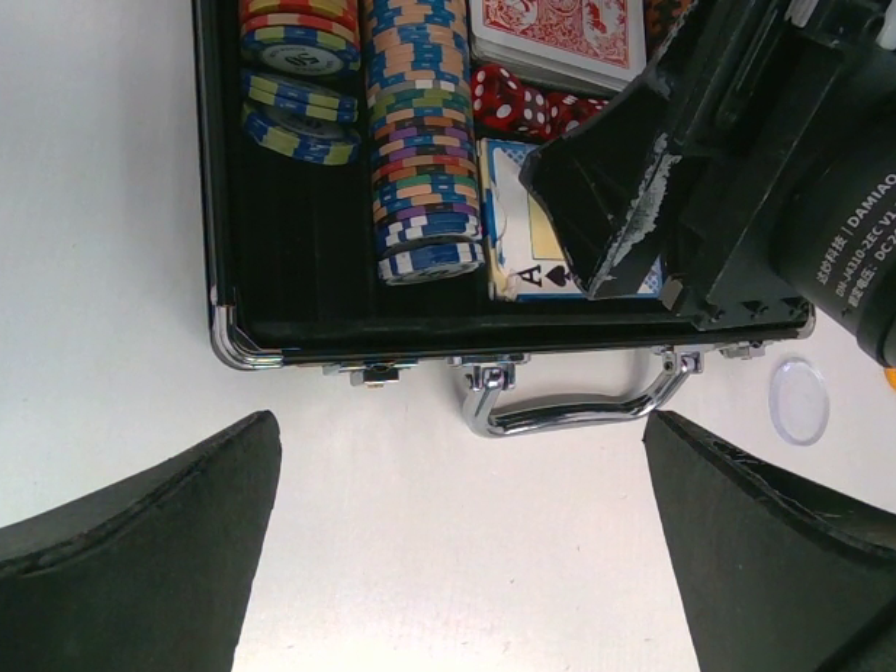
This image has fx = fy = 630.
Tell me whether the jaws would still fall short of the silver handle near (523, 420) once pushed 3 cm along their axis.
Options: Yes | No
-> Yes
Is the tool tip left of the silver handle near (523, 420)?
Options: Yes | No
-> Yes
